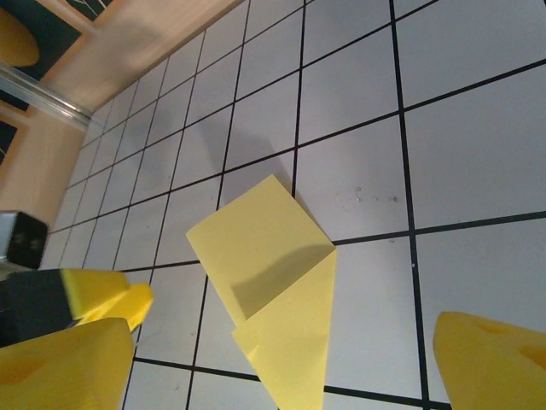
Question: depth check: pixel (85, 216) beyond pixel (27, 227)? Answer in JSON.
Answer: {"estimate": true}

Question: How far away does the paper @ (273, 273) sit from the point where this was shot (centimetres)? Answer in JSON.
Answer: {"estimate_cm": 27}

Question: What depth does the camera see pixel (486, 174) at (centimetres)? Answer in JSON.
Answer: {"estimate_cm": 21}

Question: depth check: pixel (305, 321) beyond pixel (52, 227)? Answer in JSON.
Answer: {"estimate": false}

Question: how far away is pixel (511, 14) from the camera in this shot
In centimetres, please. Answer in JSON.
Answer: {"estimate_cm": 23}

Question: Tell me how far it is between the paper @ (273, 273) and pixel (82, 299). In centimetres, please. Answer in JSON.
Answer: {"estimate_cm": 13}

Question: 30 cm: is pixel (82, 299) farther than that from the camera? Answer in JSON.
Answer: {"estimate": false}

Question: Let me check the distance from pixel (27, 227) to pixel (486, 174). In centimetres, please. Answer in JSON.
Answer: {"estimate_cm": 34}

